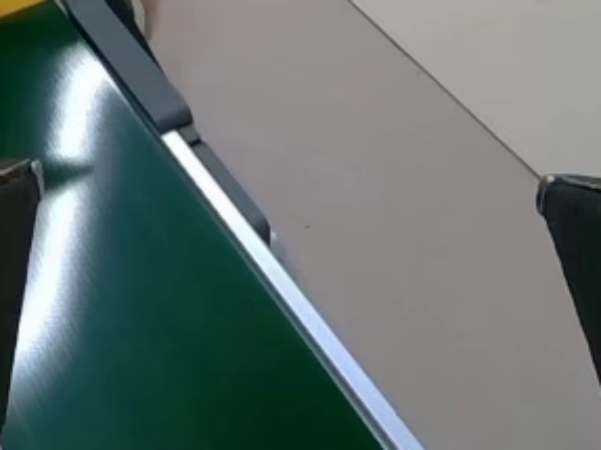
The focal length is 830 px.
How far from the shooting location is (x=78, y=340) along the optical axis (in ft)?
0.689

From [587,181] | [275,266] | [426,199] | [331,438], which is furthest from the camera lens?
[426,199]

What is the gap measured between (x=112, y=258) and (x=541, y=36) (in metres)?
0.245

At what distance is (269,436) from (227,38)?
0.727 ft

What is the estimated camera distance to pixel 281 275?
8.99 inches

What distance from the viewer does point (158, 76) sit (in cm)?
26.6

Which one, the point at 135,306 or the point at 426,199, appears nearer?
the point at 135,306

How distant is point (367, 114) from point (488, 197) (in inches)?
2.43

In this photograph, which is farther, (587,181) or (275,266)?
(275,266)

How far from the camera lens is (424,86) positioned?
36.3 centimetres

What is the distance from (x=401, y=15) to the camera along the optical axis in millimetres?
389

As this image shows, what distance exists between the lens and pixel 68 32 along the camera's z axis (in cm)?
28.0

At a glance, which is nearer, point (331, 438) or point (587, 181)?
point (587, 181)

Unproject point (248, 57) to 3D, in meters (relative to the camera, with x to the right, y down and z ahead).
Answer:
(-0.024, -0.075, 0.368)

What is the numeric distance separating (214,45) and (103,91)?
116mm

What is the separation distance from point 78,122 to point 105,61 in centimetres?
2.8

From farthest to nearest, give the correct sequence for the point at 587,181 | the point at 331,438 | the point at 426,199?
the point at 426,199, the point at 331,438, the point at 587,181

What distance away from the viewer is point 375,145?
342 mm

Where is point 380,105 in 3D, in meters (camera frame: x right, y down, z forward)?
(0.033, -0.051, 0.355)

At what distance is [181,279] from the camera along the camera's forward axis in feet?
0.736

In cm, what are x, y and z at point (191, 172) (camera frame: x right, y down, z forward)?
(-3.3, -1.6, 24.7)

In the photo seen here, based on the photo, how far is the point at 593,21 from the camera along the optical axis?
391mm

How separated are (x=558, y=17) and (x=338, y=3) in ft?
0.337
